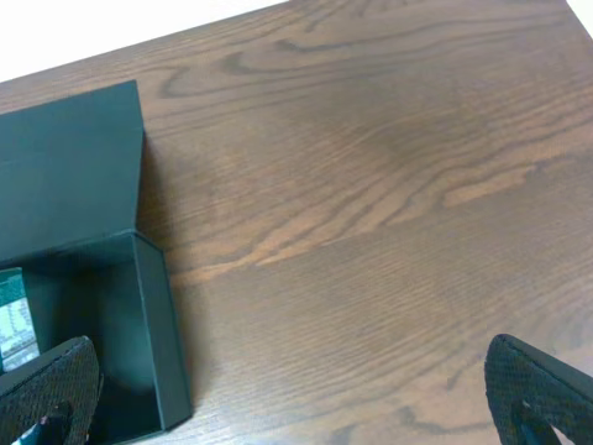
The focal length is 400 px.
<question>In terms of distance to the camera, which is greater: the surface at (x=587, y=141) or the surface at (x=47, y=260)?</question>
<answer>The surface at (x=587, y=141) is further.</answer>
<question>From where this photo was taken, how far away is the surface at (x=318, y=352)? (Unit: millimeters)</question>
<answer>Looks like 413 millimetres.</answer>
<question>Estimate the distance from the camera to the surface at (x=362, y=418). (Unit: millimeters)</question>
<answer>I'd say 394 millimetres.</answer>
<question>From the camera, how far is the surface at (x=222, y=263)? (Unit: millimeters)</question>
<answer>It's roughly 444 millimetres from the lens.</answer>
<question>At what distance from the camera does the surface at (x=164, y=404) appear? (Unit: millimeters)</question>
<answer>Close to 336 millimetres.</answer>
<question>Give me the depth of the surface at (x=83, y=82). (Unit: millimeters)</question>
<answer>The camera is 522 millimetres from the surface at (x=83, y=82).</answer>
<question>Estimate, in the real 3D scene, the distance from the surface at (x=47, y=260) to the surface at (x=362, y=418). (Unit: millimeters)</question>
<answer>Somewhere around 344 millimetres.</answer>
